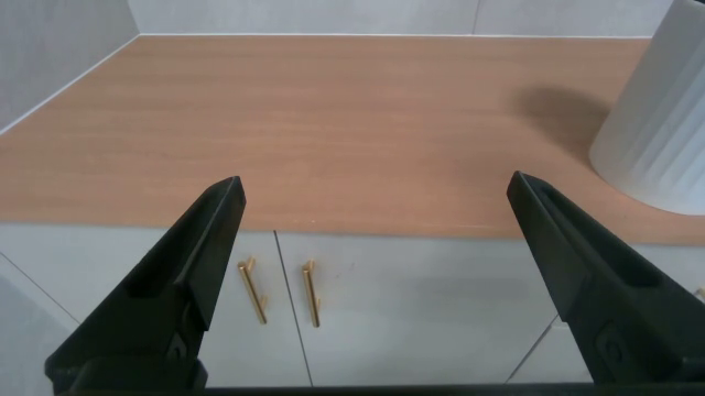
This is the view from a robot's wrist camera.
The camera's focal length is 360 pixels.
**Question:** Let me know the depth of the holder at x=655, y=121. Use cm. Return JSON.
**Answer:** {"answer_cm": 37.6}

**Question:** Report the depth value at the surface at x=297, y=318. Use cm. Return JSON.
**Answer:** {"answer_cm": 58.9}

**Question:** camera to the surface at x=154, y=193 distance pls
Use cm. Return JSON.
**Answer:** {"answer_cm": 42.9}

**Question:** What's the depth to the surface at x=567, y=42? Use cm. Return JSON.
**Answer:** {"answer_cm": 82.8}

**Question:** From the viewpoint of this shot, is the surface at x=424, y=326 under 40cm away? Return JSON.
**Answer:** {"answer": false}

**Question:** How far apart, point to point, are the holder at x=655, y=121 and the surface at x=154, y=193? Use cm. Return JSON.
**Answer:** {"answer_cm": 56.5}

